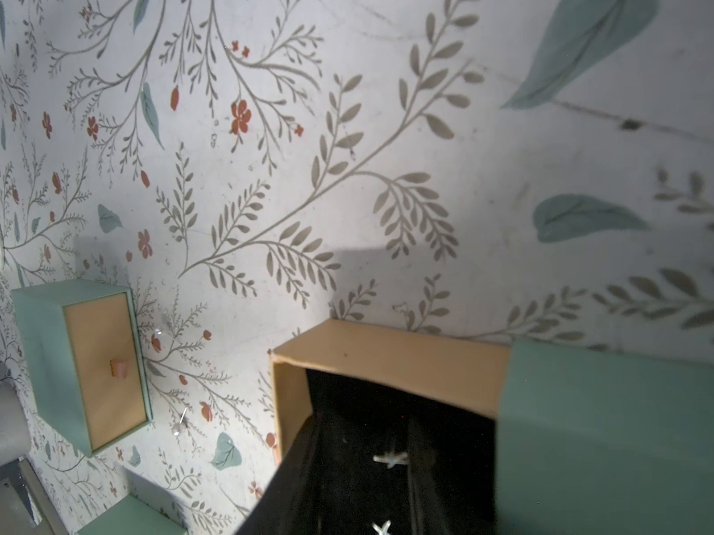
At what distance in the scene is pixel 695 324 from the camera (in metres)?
0.066

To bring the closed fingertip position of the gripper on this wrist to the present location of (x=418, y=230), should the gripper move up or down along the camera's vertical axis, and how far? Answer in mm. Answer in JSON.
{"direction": "up", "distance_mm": 60}

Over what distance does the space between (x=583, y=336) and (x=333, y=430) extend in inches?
2.92

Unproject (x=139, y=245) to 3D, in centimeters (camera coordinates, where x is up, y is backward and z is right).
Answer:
(1.3, -18.9, -13.3)

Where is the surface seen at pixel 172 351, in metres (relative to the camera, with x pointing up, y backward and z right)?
(-0.048, -0.190, -0.113)

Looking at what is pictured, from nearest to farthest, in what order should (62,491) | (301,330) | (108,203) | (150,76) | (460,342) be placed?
(460,342), (301,330), (150,76), (108,203), (62,491)

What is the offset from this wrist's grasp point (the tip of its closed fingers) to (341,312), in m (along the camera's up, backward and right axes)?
(0.033, -0.022, -0.010)

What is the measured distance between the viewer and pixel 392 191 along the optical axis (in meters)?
0.098

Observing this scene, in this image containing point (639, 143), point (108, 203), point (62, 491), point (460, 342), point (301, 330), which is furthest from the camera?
point (62, 491)

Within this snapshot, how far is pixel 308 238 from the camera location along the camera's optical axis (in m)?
0.120

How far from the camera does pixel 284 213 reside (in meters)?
0.124

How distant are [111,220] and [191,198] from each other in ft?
0.298

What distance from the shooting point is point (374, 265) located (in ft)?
0.351

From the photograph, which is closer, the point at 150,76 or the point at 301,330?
the point at 301,330

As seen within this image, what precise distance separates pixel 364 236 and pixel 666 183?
0.261 ft

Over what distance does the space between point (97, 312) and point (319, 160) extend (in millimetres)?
177

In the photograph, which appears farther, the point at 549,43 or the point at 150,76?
the point at 150,76

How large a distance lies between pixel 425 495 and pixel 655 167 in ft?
0.280

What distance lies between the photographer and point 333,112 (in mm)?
105

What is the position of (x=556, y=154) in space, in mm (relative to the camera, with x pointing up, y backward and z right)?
(27, -74, 51)

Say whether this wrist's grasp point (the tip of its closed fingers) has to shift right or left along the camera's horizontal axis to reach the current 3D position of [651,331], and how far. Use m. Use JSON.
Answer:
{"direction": "right", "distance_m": 0.067}

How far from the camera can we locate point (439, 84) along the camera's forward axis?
8.5cm

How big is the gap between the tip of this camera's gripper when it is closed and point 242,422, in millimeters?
98

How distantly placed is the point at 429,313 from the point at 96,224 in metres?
0.239

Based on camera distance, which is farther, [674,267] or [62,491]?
[62,491]

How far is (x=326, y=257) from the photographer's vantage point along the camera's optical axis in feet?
0.383

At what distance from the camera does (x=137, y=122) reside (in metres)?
0.168
